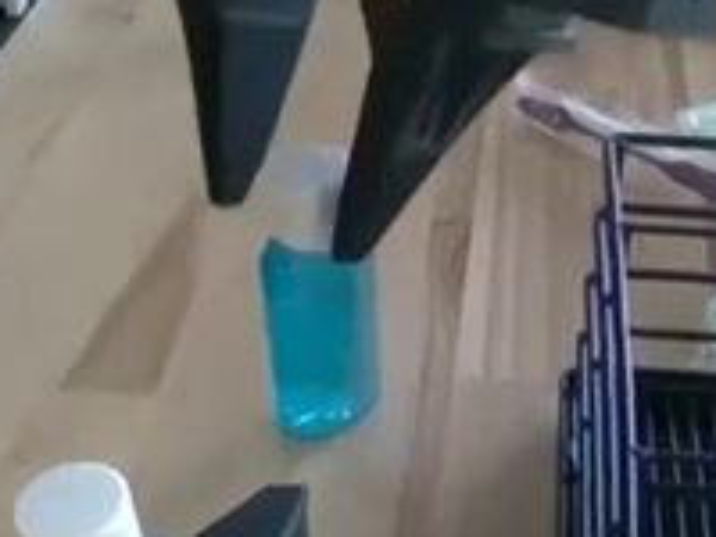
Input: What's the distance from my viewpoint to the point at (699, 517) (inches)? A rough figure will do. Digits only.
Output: 12
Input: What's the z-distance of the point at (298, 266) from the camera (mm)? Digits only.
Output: 318
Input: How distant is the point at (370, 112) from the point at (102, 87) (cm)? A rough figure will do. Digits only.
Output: 27
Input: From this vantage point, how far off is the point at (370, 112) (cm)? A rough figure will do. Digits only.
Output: 28
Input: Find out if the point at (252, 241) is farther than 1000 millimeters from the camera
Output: no
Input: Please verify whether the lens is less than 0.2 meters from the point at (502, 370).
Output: no
